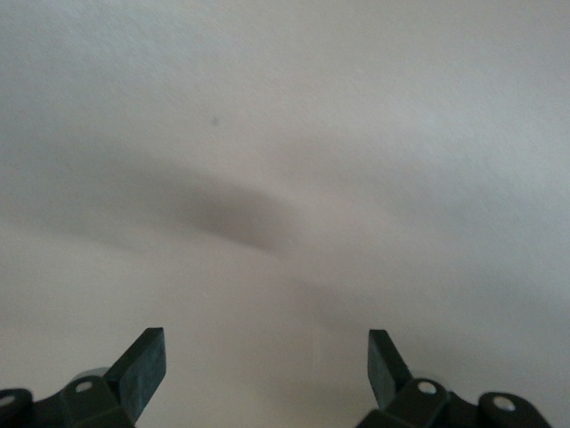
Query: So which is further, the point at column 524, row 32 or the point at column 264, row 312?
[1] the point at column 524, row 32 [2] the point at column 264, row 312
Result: 2
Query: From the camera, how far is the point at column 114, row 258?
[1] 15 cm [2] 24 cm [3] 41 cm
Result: 2
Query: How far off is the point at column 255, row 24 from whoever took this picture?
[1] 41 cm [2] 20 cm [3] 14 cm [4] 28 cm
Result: 2
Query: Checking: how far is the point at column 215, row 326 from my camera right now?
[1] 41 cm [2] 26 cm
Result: 2
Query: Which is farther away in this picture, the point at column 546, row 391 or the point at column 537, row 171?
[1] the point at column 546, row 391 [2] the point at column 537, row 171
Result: 1
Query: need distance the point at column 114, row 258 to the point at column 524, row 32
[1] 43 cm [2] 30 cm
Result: 2
